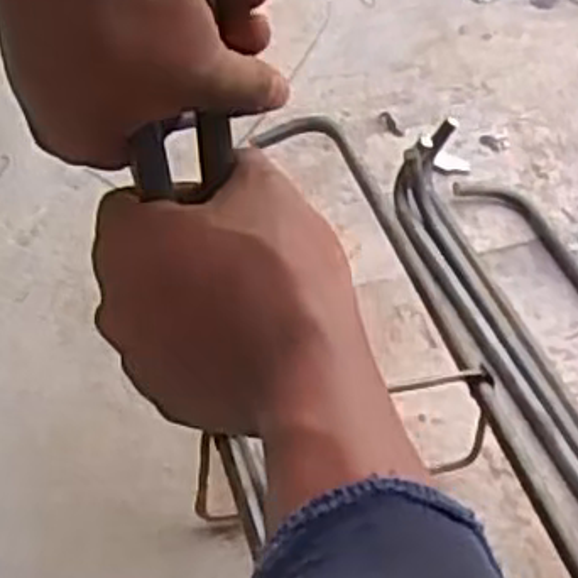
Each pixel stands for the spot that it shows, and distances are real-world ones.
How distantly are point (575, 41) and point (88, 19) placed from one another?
2.106 ft

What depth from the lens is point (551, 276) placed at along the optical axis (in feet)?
2.241

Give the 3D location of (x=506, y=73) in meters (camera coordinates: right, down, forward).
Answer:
(0.167, -0.167, 0.841)

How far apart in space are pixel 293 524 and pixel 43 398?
29.9cm

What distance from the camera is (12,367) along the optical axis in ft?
1.888

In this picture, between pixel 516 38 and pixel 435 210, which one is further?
pixel 516 38

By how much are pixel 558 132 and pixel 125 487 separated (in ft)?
1.407

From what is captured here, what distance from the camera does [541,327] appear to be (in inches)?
25.57

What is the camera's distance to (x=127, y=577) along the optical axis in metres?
0.501

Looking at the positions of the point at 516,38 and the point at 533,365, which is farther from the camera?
the point at 516,38

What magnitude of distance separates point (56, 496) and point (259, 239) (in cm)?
21.5

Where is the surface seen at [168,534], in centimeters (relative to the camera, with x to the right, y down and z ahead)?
(-5.9, 11.8, 52.1)

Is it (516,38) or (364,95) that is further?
(516,38)

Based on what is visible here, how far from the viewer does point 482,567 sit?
28.6cm

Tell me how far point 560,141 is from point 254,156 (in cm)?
40.2

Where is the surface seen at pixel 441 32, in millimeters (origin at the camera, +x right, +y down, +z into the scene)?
(126, -212, 891)

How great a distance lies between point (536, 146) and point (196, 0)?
18.21 inches

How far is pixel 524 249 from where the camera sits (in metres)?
0.700

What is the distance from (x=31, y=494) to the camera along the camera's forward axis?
52.4 cm

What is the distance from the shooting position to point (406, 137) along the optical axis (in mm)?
760

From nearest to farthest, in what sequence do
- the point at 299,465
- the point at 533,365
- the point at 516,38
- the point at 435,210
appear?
the point at 299,465 < the point at 533,365 < the point at 435,210 < the point at 516,38

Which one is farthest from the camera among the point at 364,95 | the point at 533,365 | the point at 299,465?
the point at 364,95

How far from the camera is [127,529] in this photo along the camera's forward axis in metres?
0.521
